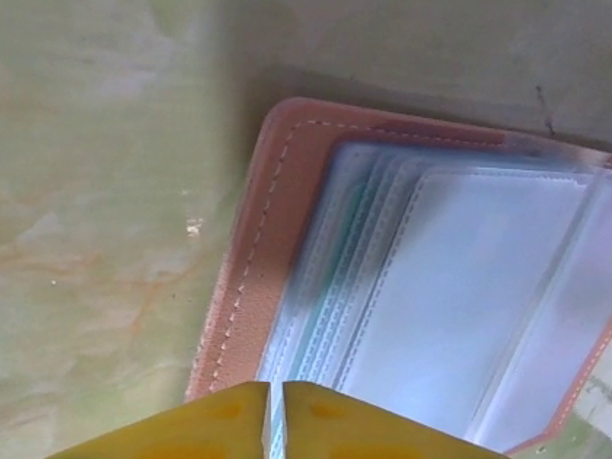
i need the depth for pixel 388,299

~4.3 in

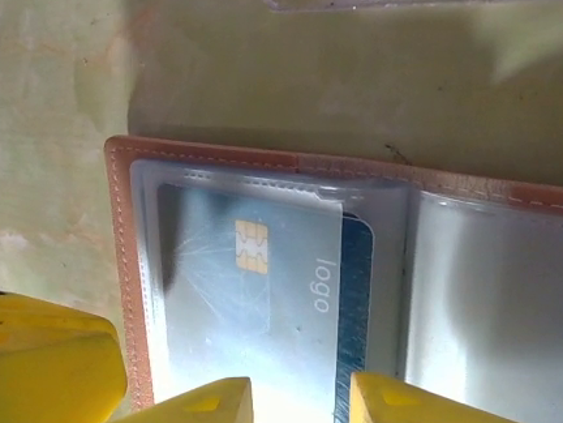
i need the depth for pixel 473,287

~3.5 in

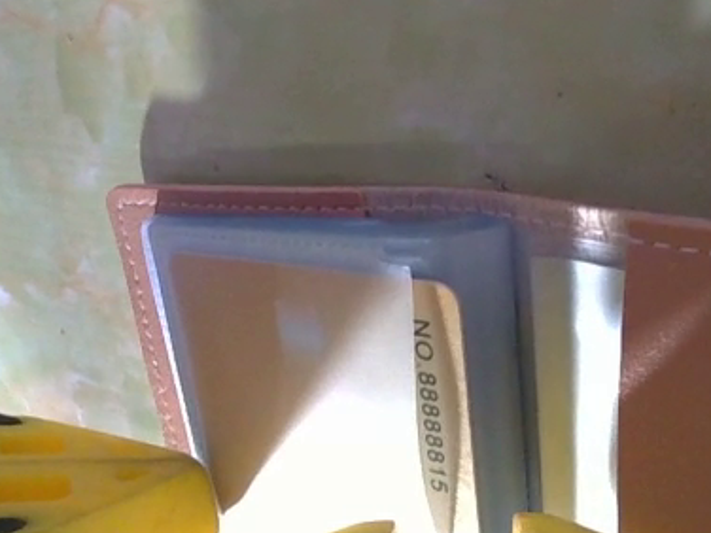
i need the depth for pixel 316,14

~4.2 in

